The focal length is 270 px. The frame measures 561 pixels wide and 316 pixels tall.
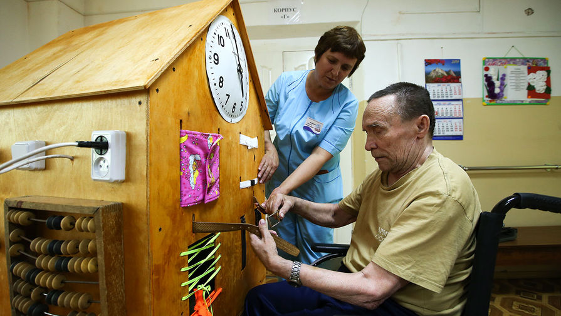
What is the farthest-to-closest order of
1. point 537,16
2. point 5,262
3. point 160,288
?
point 537,16
point 5,262
point 160,288

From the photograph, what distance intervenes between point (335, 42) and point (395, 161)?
72 centimetres

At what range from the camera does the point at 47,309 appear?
75 centimetres

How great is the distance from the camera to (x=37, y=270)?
723 millimetres

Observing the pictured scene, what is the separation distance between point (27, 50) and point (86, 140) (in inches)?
121

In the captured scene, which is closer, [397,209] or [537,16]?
[397,209]

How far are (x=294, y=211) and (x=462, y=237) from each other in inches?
30.8

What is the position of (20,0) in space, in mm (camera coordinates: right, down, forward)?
(-2534, -1542, 2621)

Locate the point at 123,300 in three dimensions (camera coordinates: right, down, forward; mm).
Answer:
(-372, 337, 637)

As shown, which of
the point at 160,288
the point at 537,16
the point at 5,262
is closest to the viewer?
the point at 160,288

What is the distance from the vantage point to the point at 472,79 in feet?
9.55

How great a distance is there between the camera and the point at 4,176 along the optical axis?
0.81 metres

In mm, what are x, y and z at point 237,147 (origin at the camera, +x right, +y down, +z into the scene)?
(-181, -45, 1123)

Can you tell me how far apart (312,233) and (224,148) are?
0.89m

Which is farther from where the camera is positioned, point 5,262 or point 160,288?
point 5,262

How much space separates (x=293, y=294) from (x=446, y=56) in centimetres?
298

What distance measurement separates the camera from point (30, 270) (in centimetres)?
72

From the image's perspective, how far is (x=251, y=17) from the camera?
291 cm

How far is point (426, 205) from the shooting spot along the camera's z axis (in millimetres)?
865

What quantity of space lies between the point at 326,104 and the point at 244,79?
583 mm

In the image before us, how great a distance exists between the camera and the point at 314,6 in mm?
2885

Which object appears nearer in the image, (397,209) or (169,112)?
(169,112)

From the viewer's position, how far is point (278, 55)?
308cm
